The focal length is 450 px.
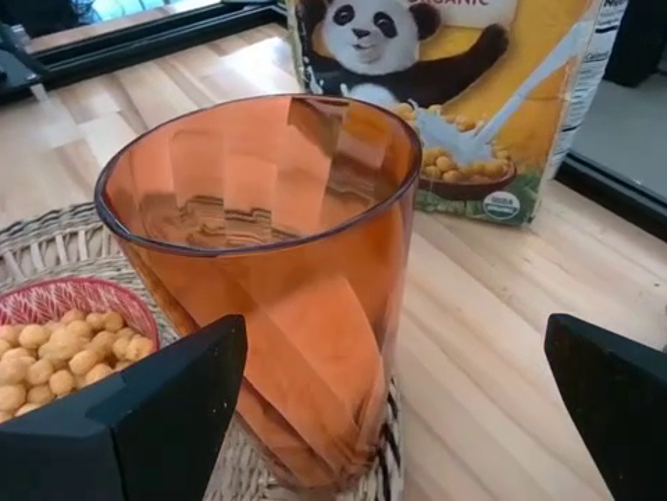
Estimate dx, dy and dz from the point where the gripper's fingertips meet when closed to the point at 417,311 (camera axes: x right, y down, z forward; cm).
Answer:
(3.7, 1.9, 17.8)

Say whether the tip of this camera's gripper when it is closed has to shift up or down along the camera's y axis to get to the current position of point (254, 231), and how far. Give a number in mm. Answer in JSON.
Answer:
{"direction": "up", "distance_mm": 27}

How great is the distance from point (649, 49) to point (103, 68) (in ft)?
7.547

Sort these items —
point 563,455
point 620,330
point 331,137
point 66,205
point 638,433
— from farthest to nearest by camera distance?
point 66,205, point 620,330, point 563,455, point 331,137, point 638,433

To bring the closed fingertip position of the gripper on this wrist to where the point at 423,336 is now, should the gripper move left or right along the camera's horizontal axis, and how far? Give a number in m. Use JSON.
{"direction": "right", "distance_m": 0.038}

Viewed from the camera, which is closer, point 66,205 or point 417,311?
point 417,311

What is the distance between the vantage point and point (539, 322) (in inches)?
10.75

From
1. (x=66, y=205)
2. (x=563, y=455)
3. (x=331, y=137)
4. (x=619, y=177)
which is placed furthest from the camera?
(x=66, y=205)

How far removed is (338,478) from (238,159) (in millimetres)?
145

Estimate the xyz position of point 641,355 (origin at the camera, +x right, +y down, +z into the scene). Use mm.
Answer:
(56, 19, 78)

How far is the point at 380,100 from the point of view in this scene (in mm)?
302

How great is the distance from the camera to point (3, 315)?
23.6 cm

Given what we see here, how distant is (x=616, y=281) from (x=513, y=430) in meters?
0.136

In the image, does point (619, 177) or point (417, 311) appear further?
point (619, 177)

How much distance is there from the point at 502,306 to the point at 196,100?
1.286 ft

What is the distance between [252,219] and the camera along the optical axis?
174mm

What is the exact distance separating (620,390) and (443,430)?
6.61 inches

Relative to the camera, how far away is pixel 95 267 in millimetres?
327

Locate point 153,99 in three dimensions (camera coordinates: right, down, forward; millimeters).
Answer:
(-198, -167, 511)

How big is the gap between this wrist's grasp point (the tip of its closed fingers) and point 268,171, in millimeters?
89

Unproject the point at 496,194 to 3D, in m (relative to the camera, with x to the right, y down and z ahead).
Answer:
(0.116, -0.040, 0.312)

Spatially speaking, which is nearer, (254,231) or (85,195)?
(254,231)

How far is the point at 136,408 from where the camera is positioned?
62 mm

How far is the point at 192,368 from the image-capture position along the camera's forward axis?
0.077 m

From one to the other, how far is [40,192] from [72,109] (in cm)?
15.1

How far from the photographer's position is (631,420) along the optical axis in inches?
3.00

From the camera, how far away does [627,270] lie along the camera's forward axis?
0.296 meters
